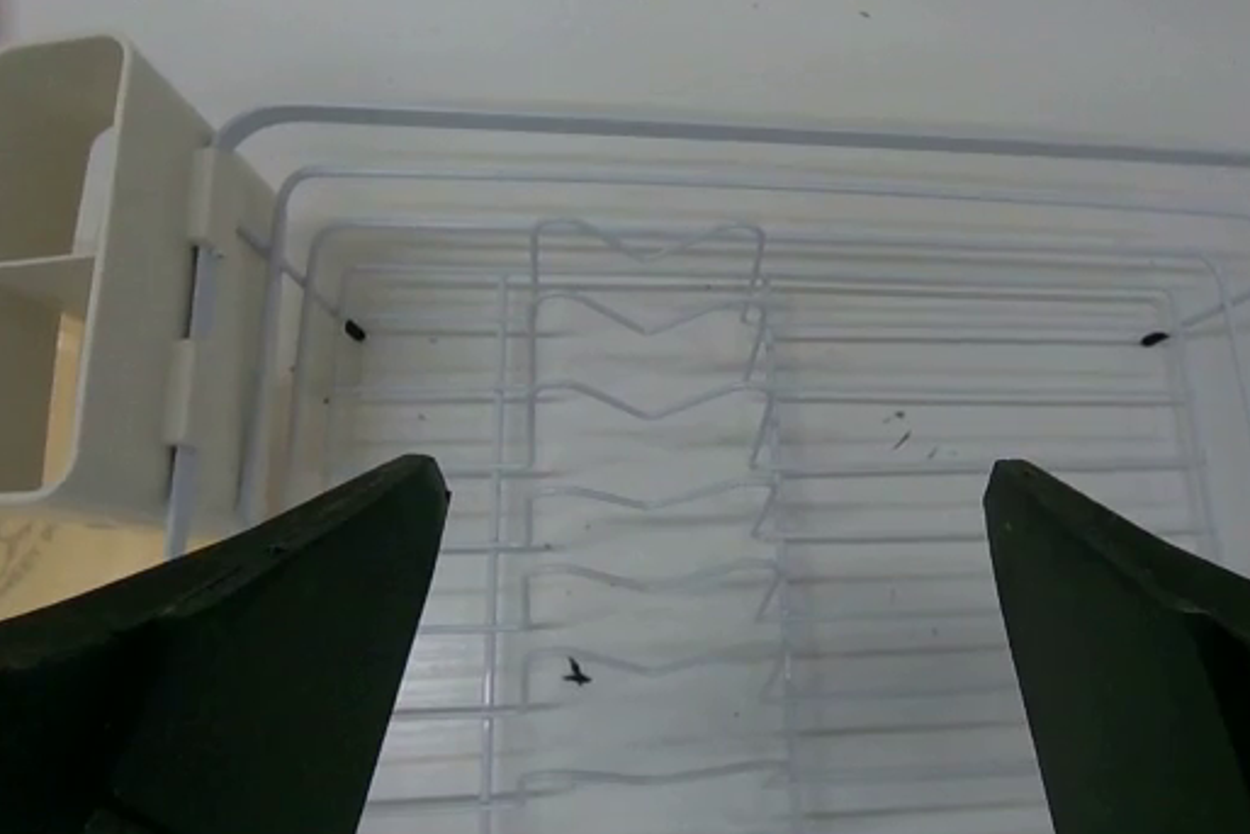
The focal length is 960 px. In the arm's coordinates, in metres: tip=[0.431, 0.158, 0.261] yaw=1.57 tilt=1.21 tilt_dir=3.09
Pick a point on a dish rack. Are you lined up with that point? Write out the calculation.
Dish rack: pixel (713, 365)
Going straight down, the gripper lands at: (652, 605)
Offset right in the picture ≈ 0.022 m
Offset up in the picture ≈ 0.099 m
Picture right, in the arm's axes = (cos(yaw), sin(yaw)) = (cos(1.57), sin(1.57)) = (0.001, 1.000)
Picture up, in the arm's axes = (-sin(yaw), cos(yaw)) = (-1.000, 0.001)
Move = offset right × picture right + offset up × picture up = 0.022 × (0.001, 1.000) + 0.099 × (-1.000, 0.001) = (-0.099, 0.022) m
Goal = tip + move = (0.431, 0.158) + (-0.099, 0.022) = (0.332, 0.180) m
Distance to move = √((-0.099)² + 0.022²) = 0.101 m
Lined up (within 0.02 m)? 0.101 ≥ 0.02, so no
